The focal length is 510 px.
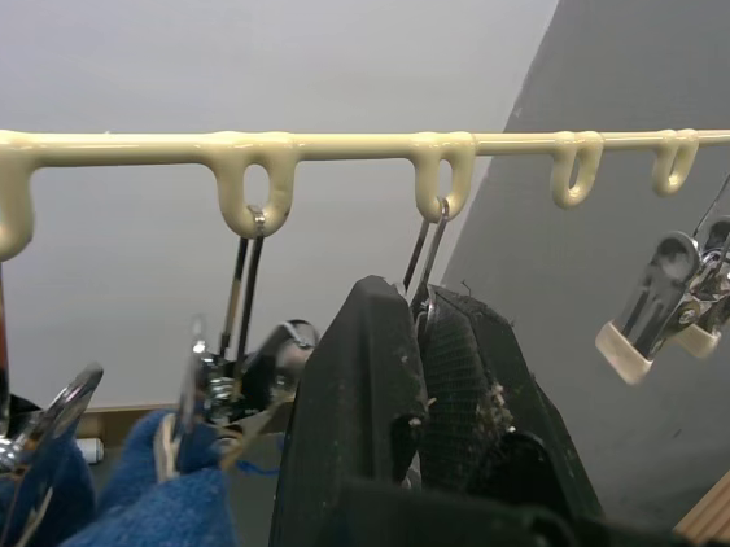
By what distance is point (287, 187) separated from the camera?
0.363ft

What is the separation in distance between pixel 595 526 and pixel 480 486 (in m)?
0.017

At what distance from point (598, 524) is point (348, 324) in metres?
0.045

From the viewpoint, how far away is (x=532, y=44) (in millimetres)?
946

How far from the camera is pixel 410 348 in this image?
0.241ft

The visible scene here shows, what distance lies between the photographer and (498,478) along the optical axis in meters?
0.064

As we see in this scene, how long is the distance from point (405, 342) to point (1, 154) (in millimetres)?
78

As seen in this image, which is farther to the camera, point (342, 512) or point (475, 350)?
point (475, 350)

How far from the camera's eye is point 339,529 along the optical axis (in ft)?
0.161

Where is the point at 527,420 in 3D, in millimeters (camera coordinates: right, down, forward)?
(20, 19, 64)

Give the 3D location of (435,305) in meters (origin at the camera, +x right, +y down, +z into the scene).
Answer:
(0.012, 0.006, 0.091)

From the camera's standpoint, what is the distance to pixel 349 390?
0.218ft

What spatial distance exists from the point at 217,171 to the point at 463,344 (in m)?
0.060

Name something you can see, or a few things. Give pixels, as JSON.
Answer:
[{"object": "metal clip", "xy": [431, 254]}, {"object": "blue sock", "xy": [148, 521]}]

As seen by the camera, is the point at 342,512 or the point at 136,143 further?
the point at 136,143

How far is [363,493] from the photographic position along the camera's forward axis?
0.051m

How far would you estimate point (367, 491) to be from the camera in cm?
5.1
